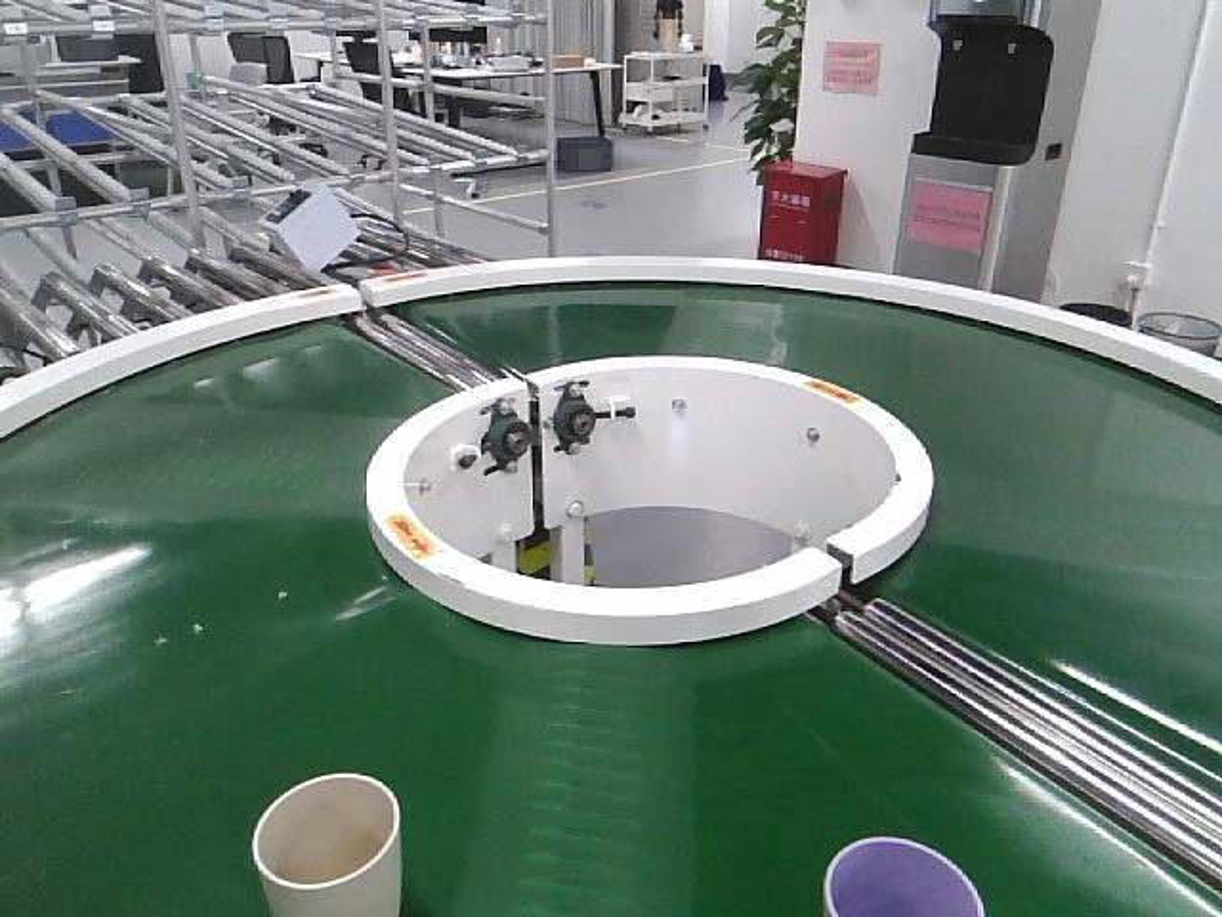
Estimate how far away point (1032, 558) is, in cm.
96.6
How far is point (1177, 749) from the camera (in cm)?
71.6
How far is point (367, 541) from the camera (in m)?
0.975
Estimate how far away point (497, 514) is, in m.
1.289
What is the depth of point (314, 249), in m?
2.051
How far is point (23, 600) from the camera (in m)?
0.885
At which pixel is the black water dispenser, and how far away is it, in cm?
(957, 243), 332.0 cm
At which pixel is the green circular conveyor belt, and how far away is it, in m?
(203, 614), 0.881 m
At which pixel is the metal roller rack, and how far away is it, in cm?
(184, 159), 223.2 cm
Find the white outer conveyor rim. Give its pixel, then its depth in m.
(29, 390), 1.240 m
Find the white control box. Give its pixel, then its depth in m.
(317, 226), 2.047 m
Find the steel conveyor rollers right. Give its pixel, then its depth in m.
(1051, 732), 0.744 m
